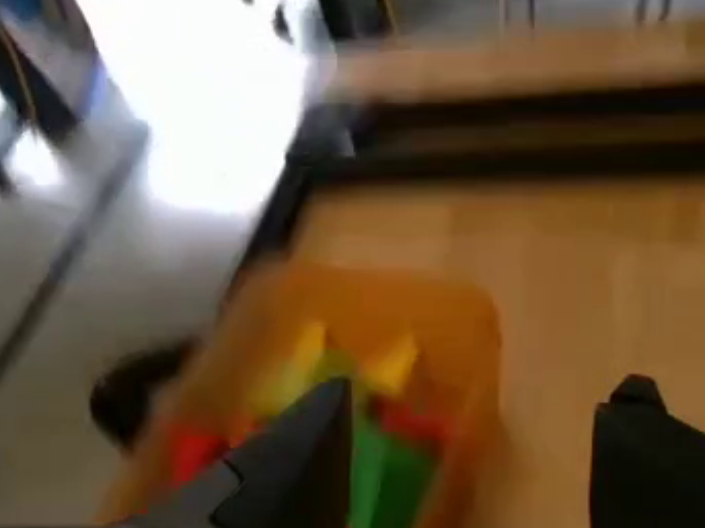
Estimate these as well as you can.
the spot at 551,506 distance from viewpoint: 10.7 inches
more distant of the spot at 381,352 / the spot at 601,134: the spot at 601,134
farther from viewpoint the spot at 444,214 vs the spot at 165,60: the spot at 165,60
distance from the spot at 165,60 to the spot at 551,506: 106.5 inches
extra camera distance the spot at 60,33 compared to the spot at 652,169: 84.5 inches
